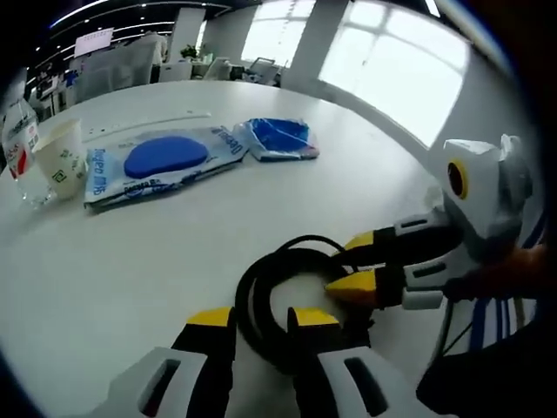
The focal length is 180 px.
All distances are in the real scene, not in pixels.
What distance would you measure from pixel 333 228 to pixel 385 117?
191.1cm

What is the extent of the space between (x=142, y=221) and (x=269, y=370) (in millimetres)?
173

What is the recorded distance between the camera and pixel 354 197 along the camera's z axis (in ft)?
0.829

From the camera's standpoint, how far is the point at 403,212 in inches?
10.89

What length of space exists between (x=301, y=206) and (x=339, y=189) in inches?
3.28

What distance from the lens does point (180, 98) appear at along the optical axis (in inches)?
14.93

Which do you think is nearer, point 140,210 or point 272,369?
point 272,369

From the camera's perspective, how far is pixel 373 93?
1.423m

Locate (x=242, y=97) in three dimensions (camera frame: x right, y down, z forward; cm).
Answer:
(-8.1, -35.4, 44.7)

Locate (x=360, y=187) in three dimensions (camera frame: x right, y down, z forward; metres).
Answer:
(0.148, -0.053, 0.275)

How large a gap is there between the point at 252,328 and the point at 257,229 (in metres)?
0.092

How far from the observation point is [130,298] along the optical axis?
0.107 m

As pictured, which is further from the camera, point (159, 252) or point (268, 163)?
point (268, 163)

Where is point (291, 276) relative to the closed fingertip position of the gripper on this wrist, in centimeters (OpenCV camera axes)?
(2.1, -0.1, 3.1)

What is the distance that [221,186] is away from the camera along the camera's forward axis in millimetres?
202

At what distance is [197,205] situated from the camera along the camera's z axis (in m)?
0.179

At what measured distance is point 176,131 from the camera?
0.257 metres

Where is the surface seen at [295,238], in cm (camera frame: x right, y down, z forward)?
(2.3, 1.6, 16.7)

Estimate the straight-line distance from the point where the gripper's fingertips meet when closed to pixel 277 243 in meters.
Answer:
0.058

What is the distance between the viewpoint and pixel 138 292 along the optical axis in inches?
4.44

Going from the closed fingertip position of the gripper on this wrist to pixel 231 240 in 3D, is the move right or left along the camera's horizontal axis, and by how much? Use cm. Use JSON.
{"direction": "left", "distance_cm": 3.2}

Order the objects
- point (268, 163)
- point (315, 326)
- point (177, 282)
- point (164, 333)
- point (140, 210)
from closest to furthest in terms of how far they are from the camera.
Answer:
point (315, 326) → point (164, 333) → point (177, 282) → point (140, 210) → point (268, 163)

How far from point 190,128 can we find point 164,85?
0.499 meters

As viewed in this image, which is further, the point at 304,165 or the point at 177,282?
the point at 304,165

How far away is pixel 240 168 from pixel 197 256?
13.0cm

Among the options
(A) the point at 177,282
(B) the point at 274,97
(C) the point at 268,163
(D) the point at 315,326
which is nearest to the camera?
(D) the point at 315,326

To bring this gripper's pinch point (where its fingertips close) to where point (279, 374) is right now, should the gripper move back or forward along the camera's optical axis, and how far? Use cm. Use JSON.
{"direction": "back", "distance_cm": 2.2}
